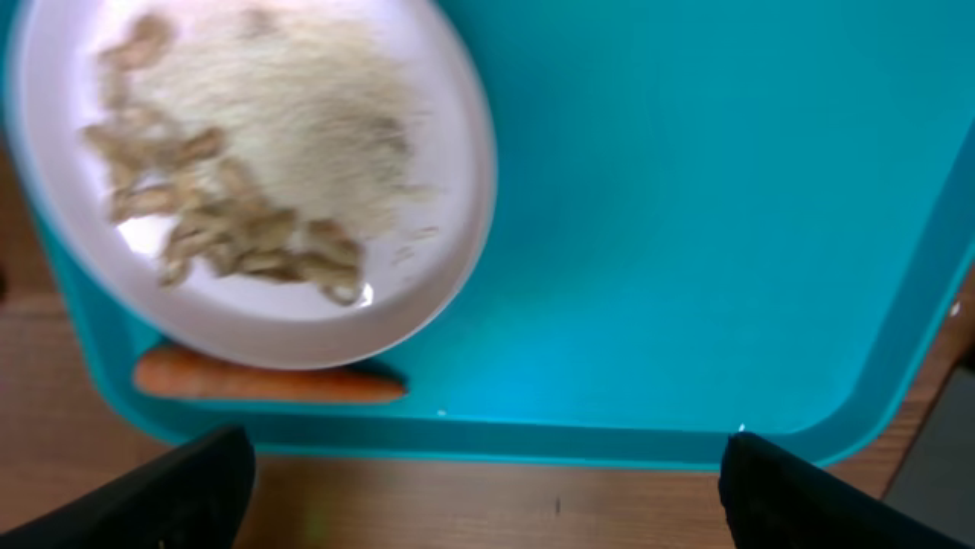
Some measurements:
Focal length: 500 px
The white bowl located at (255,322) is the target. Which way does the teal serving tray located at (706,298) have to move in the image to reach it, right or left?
left
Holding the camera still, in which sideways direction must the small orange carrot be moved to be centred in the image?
right
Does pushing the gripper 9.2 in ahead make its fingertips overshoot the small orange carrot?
yes
